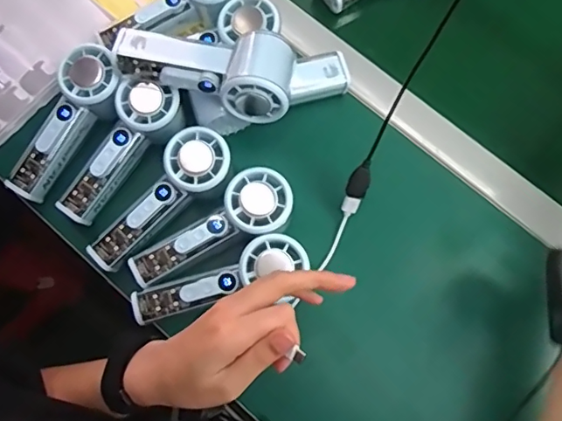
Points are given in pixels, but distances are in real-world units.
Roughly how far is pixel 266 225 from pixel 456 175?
0.201 metres

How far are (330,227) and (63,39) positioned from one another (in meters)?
0.345

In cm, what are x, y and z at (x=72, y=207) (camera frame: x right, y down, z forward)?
(-18.9, -0.3, 45.6)

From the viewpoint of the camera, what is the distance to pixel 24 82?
0.501 m

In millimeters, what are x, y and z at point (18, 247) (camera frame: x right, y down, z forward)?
(-527, 75, 1002)

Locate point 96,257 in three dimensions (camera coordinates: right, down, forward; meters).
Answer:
(-0.163, 0.041, 0.446)

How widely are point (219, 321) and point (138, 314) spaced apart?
0.441 feet

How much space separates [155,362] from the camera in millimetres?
355

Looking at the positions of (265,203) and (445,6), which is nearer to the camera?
(265,203)

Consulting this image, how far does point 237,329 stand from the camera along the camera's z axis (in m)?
0.322

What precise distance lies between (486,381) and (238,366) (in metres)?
0.265

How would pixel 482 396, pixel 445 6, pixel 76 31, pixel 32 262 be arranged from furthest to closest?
pixel 32 262
pixel 445 6
pixel 76 31
pixel 482 396

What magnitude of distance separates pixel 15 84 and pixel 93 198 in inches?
6.15

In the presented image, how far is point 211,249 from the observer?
1.484ft

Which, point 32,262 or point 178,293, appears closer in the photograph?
point 178,293

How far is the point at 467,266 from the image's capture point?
508mm

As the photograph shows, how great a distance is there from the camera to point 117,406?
1.209ft

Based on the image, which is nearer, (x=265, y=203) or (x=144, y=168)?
(x=265, y=203)

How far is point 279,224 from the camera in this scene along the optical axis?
1.421 ft

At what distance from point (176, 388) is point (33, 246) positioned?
2.659 feet

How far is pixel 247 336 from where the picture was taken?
0.322 meters

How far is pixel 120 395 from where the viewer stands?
1.213 feet

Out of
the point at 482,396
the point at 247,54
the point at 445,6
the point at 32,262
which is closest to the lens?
the point at 247,54
